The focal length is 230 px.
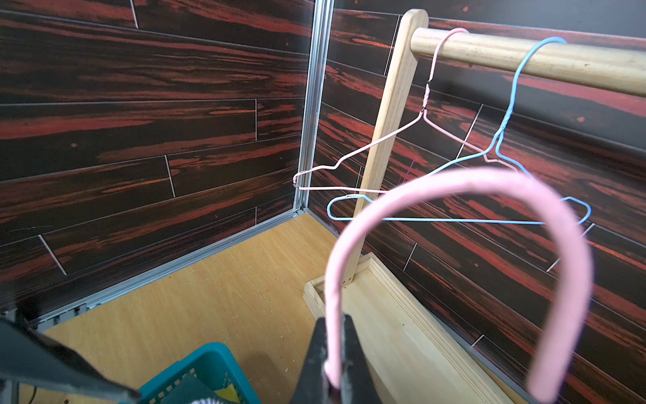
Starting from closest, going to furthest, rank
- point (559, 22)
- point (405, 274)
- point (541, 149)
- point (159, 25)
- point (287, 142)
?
point (559, 22) < point (541, 149) < point (159, 25) < point (405, 274) < point (287, 142)

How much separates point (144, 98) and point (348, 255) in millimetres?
573

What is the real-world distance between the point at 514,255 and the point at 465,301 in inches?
6.69

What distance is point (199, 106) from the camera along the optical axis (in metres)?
0.523

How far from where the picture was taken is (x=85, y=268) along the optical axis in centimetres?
51.6

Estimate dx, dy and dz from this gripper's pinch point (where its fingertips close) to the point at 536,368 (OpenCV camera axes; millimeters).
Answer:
(67, 0, -22)

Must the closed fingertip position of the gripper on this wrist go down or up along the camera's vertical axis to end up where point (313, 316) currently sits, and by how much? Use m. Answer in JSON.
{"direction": "down", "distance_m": 0.218}

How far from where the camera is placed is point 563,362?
7.0 centimetres

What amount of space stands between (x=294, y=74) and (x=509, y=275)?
0.706 metres

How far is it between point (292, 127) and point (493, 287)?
2.213 ft

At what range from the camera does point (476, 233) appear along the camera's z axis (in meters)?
0.497

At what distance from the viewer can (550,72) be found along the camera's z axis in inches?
8.81

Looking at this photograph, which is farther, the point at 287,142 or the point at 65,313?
the point at 287,142

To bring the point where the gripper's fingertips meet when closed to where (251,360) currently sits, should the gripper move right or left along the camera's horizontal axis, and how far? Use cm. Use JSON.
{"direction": "left", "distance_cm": 15.6}

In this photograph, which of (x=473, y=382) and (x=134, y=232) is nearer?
(x=473, y=382)

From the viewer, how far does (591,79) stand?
202mm

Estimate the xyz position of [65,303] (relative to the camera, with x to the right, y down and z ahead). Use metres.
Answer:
(-0.601, 0.221, 0.518)

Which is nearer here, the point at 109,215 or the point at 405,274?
the point at 109,215

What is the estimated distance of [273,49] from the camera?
581 mm

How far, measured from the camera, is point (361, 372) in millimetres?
65

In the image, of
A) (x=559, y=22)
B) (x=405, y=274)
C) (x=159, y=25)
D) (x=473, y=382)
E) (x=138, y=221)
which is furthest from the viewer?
(x=405, y=274)

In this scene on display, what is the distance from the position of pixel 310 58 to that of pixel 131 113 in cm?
46.2

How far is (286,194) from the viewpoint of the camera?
881 millimetres

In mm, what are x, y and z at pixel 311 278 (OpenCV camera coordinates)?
(-44, 208, 647)

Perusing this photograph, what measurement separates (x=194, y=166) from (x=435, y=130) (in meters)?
0.589

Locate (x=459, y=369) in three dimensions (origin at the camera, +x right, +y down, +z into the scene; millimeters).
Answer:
(293, 349, 500)

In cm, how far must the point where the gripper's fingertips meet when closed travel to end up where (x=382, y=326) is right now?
54.0
